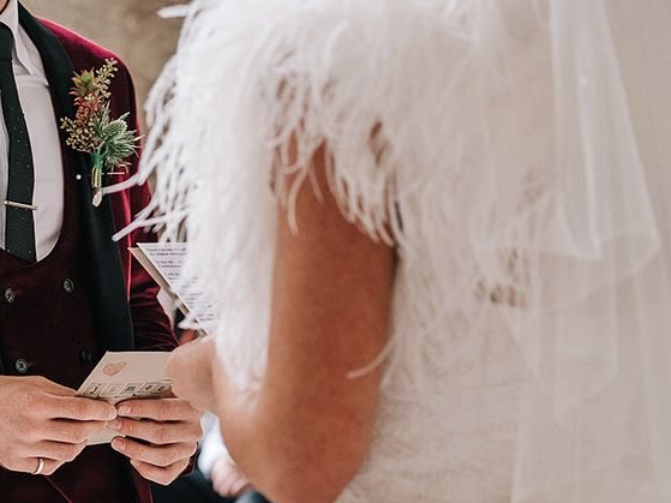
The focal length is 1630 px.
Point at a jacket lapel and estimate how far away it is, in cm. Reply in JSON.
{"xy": [90, 215], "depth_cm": 177.7}
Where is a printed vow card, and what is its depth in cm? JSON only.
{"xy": [127, 381], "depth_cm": 167.1}
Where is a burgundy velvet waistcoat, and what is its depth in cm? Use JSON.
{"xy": [61, 364], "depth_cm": 175.3}
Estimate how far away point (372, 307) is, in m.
1.33
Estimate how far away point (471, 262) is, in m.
1.34
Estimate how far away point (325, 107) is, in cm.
131.3
